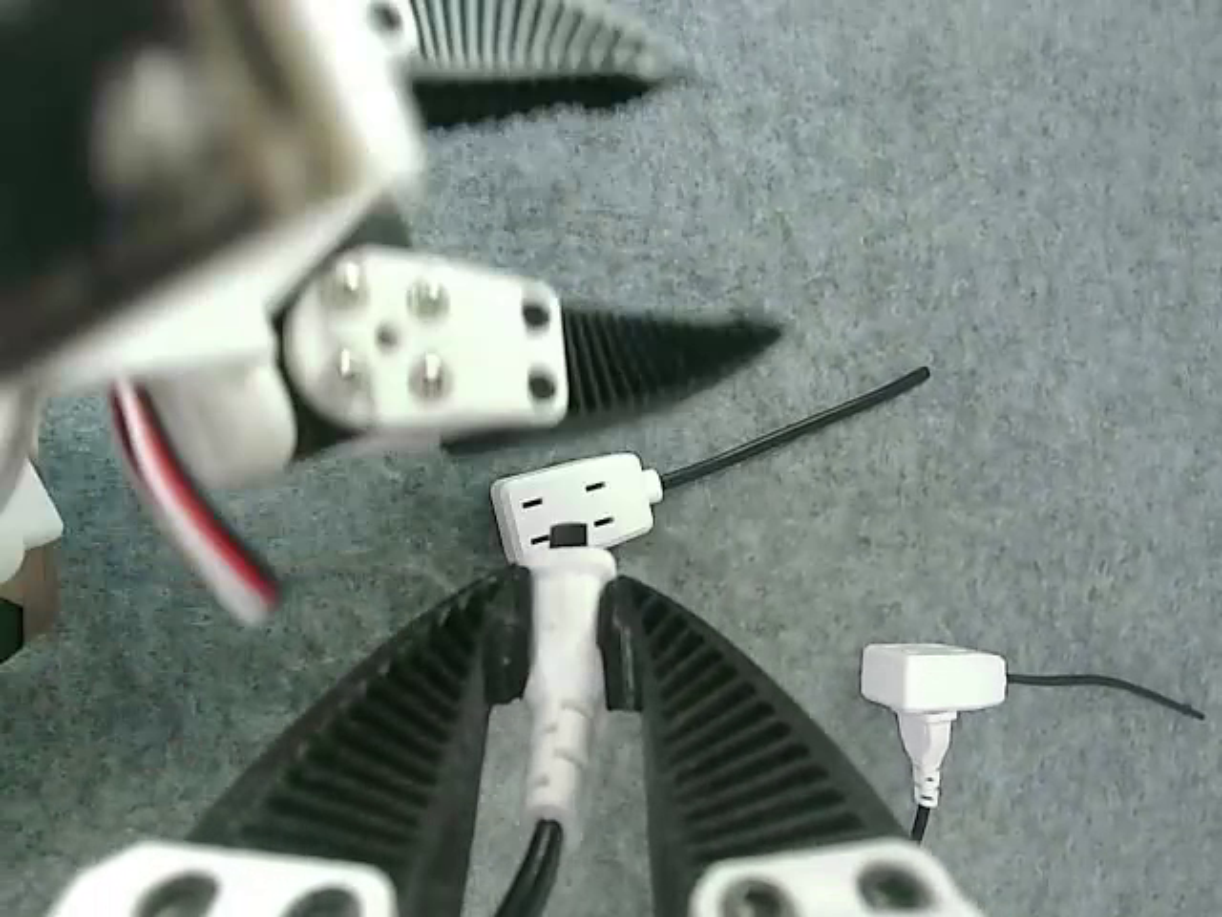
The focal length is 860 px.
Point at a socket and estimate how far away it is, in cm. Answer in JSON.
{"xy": [575, 505], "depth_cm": 27.9}
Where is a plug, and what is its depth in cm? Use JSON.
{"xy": [558, 717], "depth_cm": 12.0}
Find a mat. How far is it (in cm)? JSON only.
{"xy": [993, 230], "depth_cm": 35.6}
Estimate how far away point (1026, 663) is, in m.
0.36
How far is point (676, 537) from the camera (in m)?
0.31
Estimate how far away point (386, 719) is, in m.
0.10
